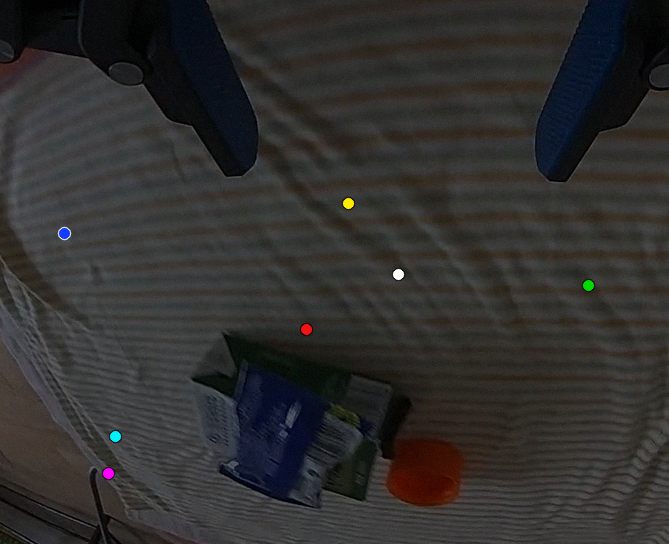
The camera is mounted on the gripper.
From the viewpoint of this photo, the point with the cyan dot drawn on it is 40.0 cm away.
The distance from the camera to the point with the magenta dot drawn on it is 47.6 cm.
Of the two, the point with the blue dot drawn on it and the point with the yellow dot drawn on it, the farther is the point with the blue dot drawn on it.
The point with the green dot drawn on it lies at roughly 19.4 cm from the camera.
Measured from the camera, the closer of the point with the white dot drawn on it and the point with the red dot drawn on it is the point with the white dot drawn on it.
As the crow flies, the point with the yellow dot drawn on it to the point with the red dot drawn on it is 7.9 cm.
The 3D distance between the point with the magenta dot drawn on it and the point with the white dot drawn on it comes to 45.1 cm.
